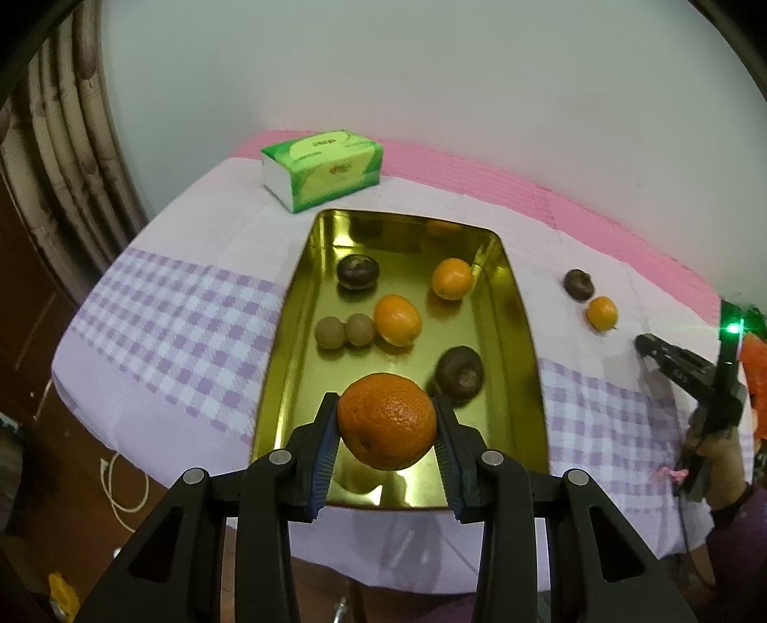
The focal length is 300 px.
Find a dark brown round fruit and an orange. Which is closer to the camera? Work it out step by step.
Dark brown round fruit: at (358, 271), depth ≈ 25.1 cm
Orange: at (387, 418), depth ≈ 9.5 cm
Comparison: 9.5 < 25.1
Closer: orange
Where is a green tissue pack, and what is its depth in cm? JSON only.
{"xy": [307, 171], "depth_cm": 29.1}
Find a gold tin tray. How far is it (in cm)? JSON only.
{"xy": [488, 321], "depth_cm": 26.3}
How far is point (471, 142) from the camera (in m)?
0.444
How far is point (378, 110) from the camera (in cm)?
43.6
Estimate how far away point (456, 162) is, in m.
0.457
